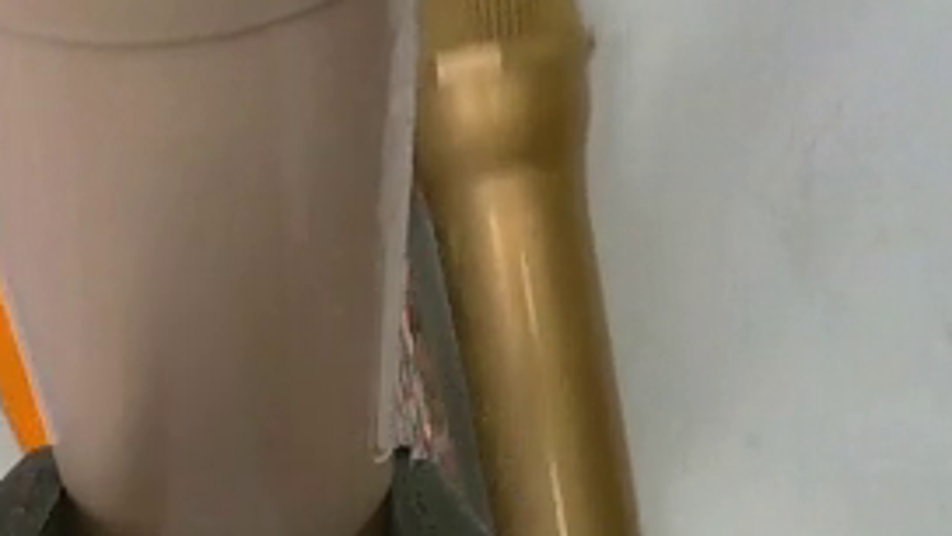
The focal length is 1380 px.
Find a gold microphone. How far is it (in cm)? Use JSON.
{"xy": [505, 103], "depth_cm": 28.4}
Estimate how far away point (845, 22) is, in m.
0.306
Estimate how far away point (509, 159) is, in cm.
28.8
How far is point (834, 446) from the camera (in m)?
0.319
